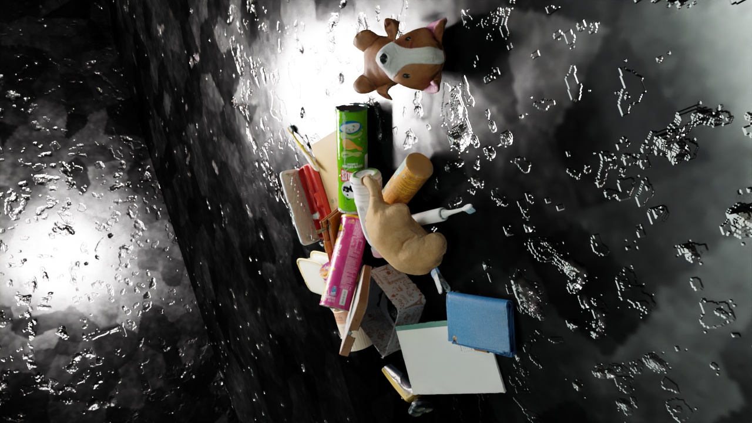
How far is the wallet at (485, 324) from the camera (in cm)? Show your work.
Edge pixels: (447, 323), (514, 323)
True size across the view: about 12.2 cm
Size in pixels = 514 - 447 = 67 px
Focal length: about 540 px
Depth = focal length * true size / size in pixels = 540 * 12.2 / 67 = 98.3 cm
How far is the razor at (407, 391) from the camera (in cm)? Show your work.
Edge pixels: (383, 366), (426, 413)
True size across the view: about 14.9 cm
Size in pixels = sqrt((426 - 383)^2 + (413 - 366)^2) = 64 px
Depth = focal length * true size / size in pixels = 540 * 14.9 / 64 = 125.7 cm
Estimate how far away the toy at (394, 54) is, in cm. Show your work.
Edge pixels: (354, 46), (442, 46)
True size across the view: about 15.3 cm
Size in pixels = 442 - 354 = 88 px
Depth = focal length * true size / size in pixels = 540 * 15.3 / 88 = 93.9 cm
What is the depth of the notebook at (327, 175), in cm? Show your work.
Edge pixels: (330, 133), (333, 211)
True size across the view: about 19.0 cm
Size in pixels = sqrt((333 - 330)^2 + (211 - 133)^2) = 78 px
Depth = focal length * true size / size in pixels = 540 * 19.0 / 78 = 131.5 cm
